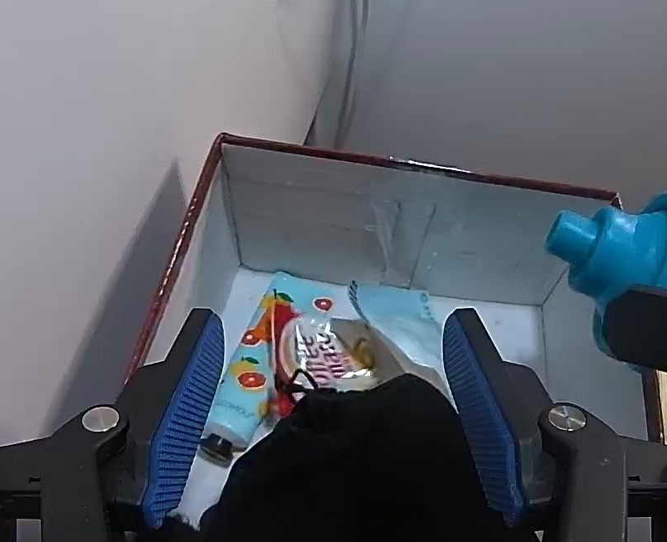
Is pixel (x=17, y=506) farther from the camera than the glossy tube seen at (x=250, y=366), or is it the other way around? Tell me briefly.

The glossy tube seen at (x=250, y=366), I'd say.

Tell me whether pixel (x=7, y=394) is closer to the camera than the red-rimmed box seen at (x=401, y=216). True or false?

true

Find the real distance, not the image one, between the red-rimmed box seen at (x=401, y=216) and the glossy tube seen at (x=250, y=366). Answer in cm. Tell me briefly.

approx 10.2 cm

